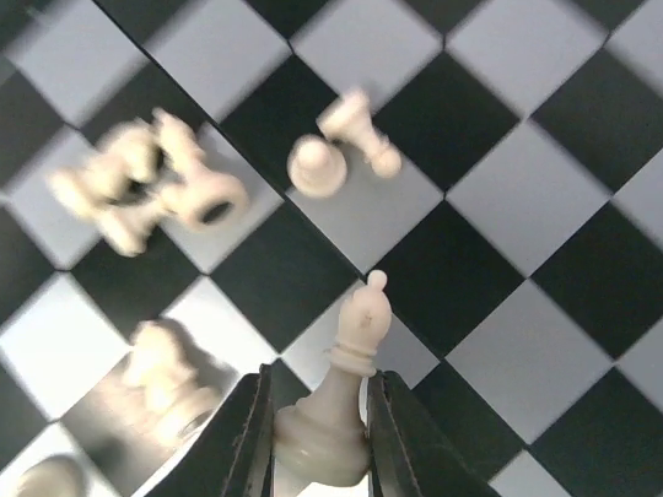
Taking depth into account, point [551, 329] and point [382, 249] are 50 mm apart.
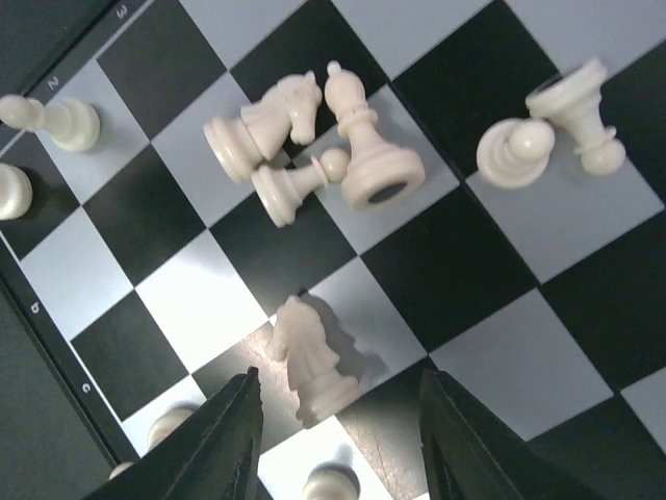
Taking depth into account, point [138, 135] and point [615, 352] are 141 mm apart.
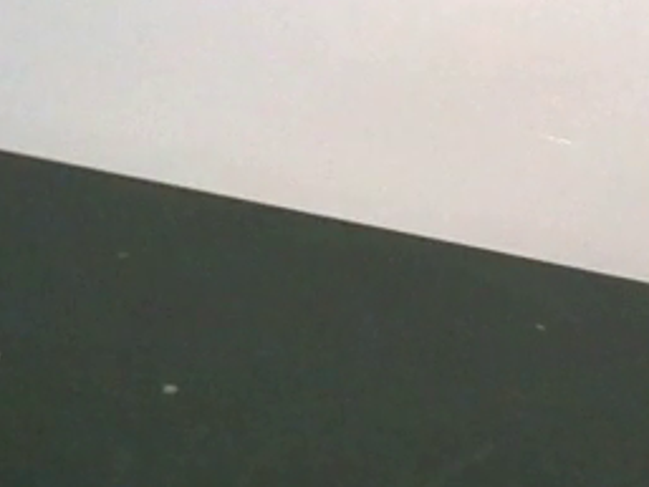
Taking depth into account, point [481, 26] and point [160, 417] are 321 mm apart.
